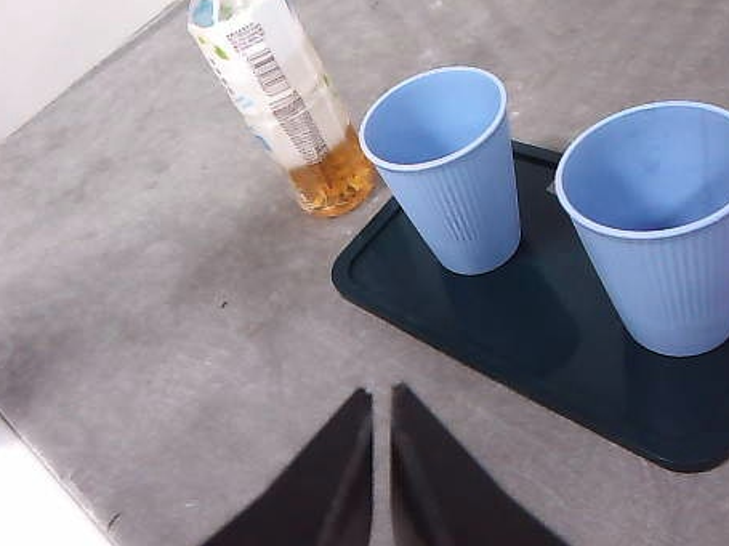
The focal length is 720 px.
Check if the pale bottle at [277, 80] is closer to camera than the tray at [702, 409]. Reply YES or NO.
NO
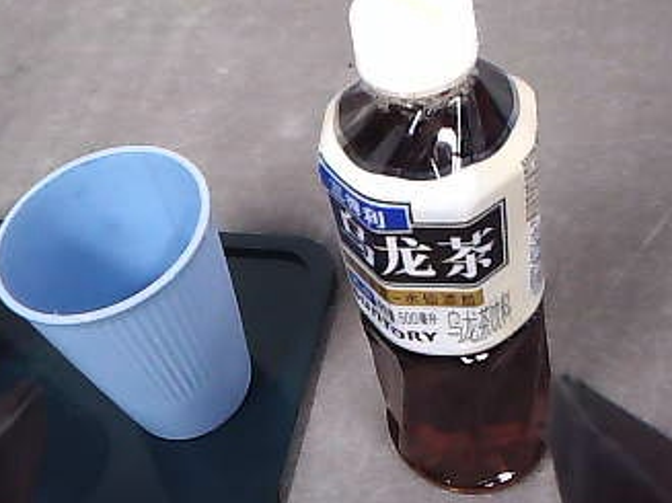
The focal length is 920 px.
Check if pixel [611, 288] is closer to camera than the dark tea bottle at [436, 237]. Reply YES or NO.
NO
